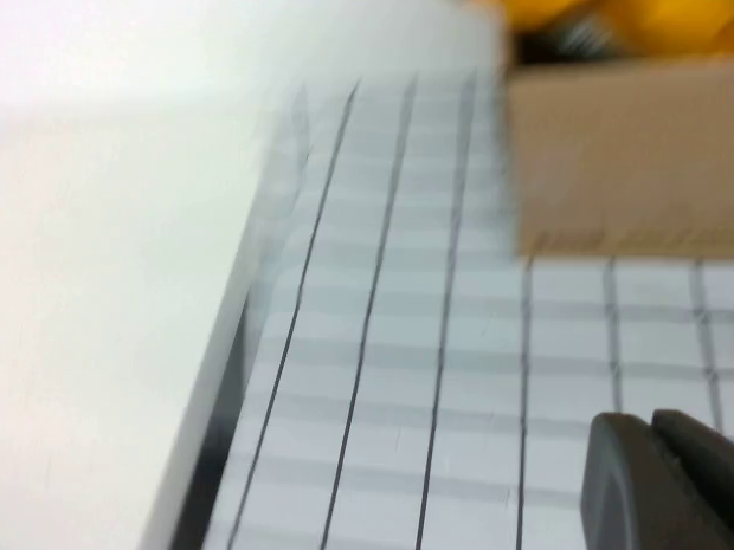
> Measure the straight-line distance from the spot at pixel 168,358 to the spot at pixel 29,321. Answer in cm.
12.6 cm
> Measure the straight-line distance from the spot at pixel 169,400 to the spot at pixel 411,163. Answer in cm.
26.2 cm
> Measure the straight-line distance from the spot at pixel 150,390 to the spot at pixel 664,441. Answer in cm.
41.5 cm
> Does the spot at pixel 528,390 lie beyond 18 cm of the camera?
Yes
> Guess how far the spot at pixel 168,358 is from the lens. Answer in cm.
48.2 cm
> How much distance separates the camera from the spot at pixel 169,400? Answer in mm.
460 mm
